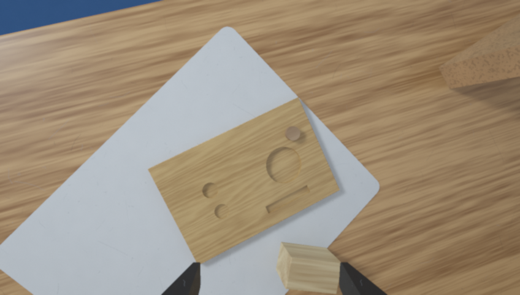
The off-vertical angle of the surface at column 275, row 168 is 90 deg.
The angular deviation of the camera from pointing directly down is 10 deg.
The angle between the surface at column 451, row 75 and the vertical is 0 deg.
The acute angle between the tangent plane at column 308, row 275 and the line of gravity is 90 deg.
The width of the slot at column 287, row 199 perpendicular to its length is 1 centimetre.
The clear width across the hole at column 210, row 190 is 2 centimetres.
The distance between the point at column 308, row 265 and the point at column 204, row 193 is 13 centimetres.
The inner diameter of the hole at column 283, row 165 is 4 centimetres.
